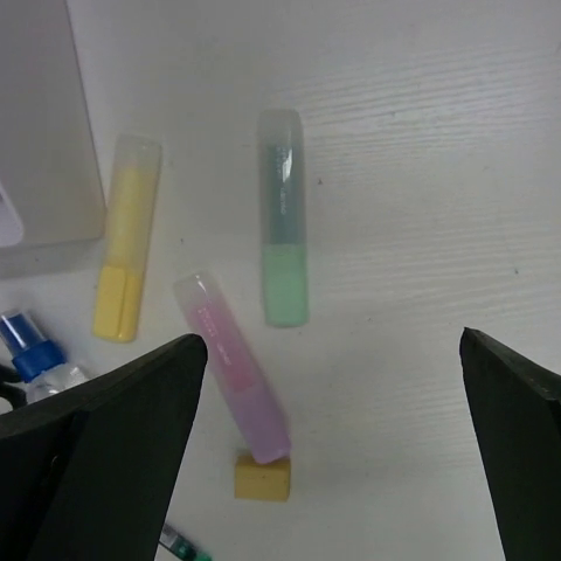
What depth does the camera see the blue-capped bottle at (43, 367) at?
25.9 centimetres
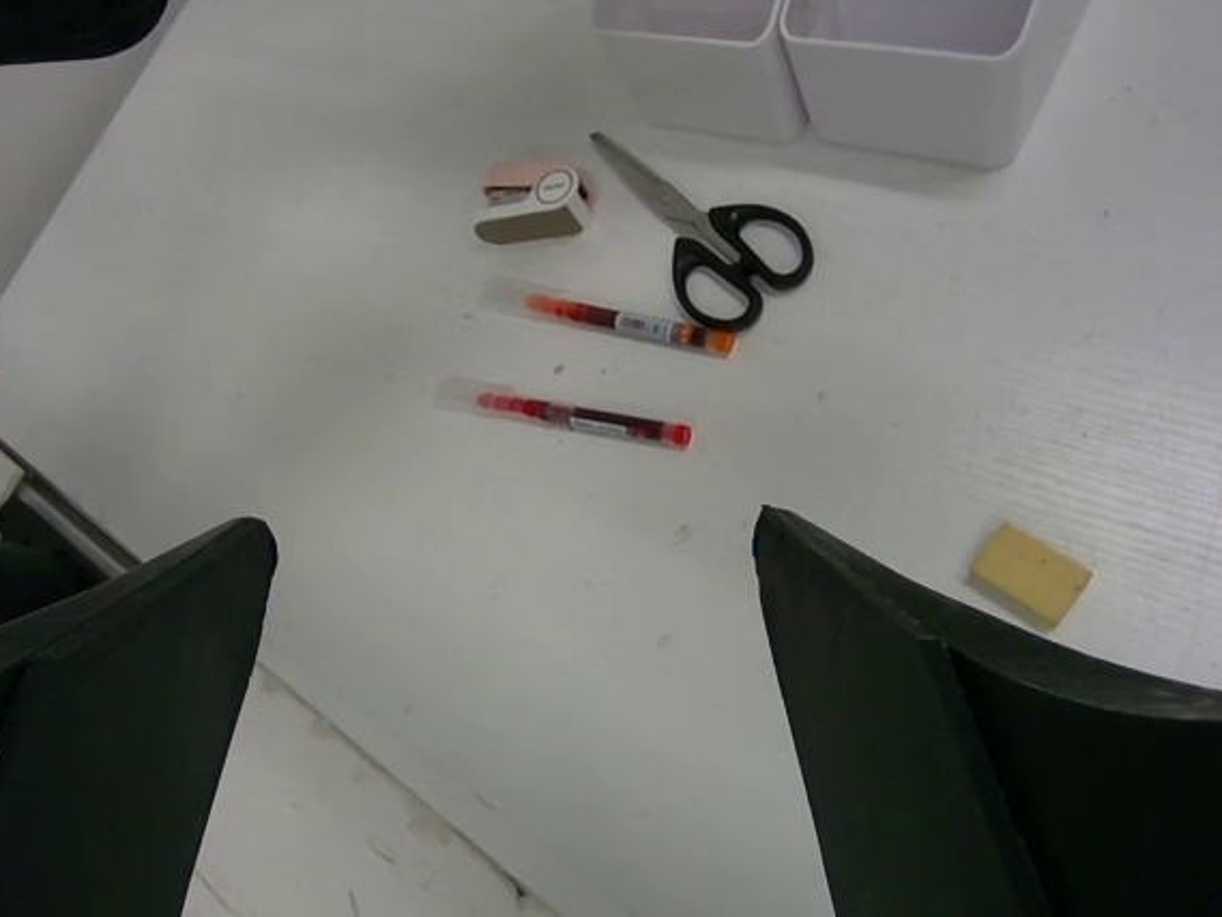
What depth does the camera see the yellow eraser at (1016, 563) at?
29.7 centimetres
